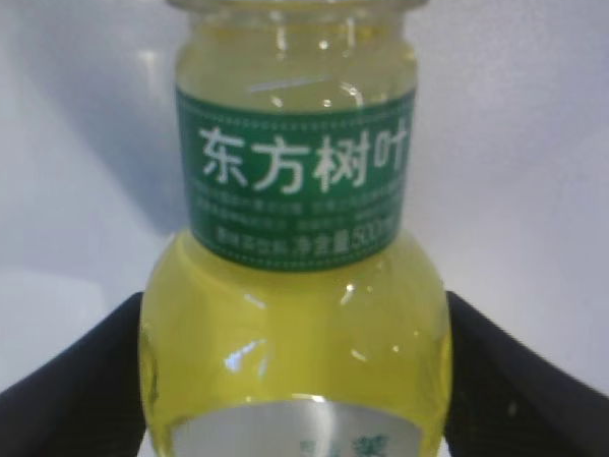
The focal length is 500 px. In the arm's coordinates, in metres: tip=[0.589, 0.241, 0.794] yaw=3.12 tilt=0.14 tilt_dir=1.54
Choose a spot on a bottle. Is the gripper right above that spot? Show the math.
Bottle: at (296, 340)
Going straight down, the gripper lands at: (292, 269)
Error right in the picture ≈ -0.001 m
Error up in the picture ≈ 0.026 m (measured parallel to the ground, though from here the point appears below the landing spot)
Picture right, in the arm's axes = (cos(yaw), sin(yaw)) = (cos(3.12), sin(3.12)) = (-1.000, 0.022)
Picture up, in the arm's axes = (-sin(yaw), cos(yaw)) = (-0.022, -1.000)
Move = error right * picture right + error up * picture up = -0.001 * (-1.000, 0.022) + 0.026 * (-0.022, -1.000) = (0.000, -0.026) m
Target = tip + move = (0.589, 0.241) + (0.000, -0.026) = (0.589, 0.215) m
Length of the move = sqrt(0.000^2 + (-0.026)^2) = 0.026 m
Lined up (within 0.02 m)? 0.026 >= 0.02, so no
